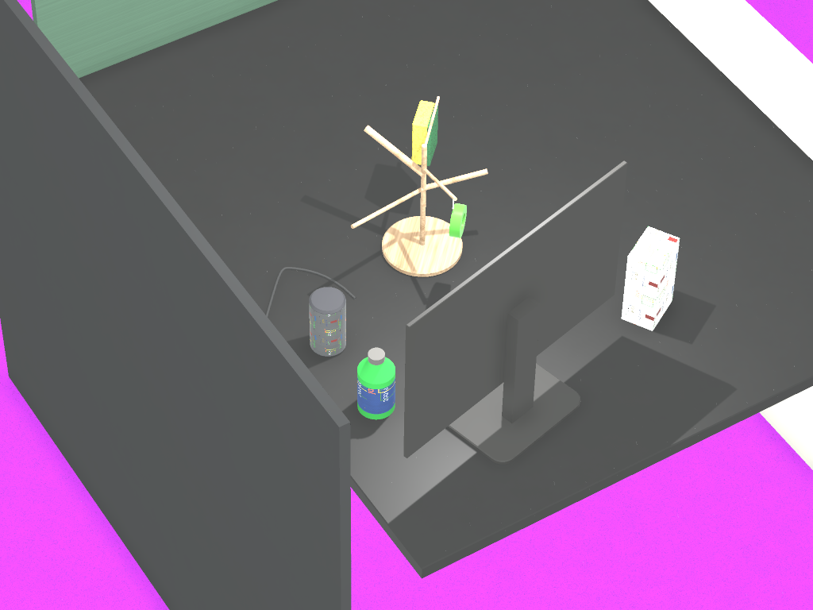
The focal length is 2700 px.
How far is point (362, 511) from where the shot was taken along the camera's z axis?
565.9 cm

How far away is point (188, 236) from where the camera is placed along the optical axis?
4.432m

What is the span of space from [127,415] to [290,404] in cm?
94.2

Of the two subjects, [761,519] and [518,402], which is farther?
[761,519]

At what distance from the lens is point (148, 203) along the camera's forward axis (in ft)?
14.926

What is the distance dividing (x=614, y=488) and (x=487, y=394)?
1.066 m

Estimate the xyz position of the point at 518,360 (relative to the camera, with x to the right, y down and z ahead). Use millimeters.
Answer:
(194, 97, 4668)

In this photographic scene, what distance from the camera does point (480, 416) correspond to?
4.793 meters

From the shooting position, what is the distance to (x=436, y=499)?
4.676 m

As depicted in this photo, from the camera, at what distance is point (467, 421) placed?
15.700ft

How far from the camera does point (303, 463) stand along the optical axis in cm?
437.2

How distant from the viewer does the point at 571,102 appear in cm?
536.6

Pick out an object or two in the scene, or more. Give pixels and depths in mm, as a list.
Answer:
- monitor [509, 327]: 4617 mm
- sponge [422, 131]: 4938 mm

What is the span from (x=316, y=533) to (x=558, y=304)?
62.3 cm

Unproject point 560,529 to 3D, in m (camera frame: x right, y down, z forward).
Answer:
(0.320, 0.468, 5.632)

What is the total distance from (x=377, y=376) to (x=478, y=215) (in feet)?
1.795

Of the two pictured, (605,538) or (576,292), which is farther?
(605,538)

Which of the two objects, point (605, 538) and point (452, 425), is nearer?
point (452, 425)
